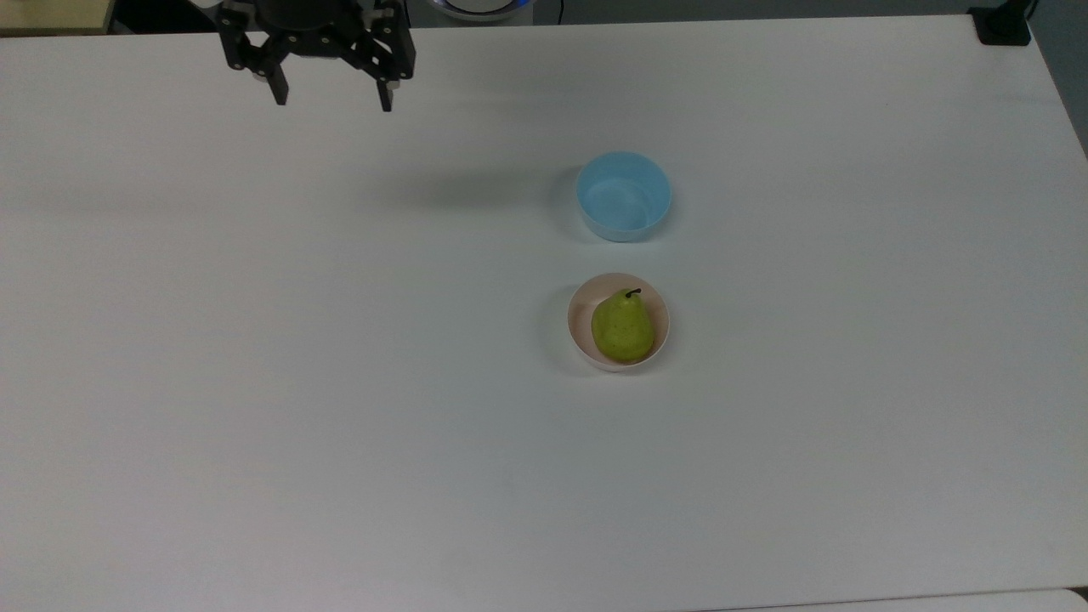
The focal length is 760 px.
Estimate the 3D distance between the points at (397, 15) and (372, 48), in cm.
4.2
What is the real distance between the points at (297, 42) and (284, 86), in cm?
8.5
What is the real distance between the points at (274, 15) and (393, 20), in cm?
8.8
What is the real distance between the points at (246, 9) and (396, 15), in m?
0.116
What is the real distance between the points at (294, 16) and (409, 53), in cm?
10.9
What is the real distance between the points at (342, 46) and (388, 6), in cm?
4.8
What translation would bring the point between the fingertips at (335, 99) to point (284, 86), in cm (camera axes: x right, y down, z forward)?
-4.3, -1.0, -0.9
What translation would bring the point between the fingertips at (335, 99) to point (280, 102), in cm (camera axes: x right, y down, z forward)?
-4.6, 0.5, -0.9
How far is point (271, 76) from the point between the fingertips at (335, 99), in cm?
5.8
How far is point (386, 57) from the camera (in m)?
0.637
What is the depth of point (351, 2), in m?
0.575
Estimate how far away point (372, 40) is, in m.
0.629
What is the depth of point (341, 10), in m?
0.566
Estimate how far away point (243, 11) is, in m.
0.589
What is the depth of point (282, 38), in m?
0.592
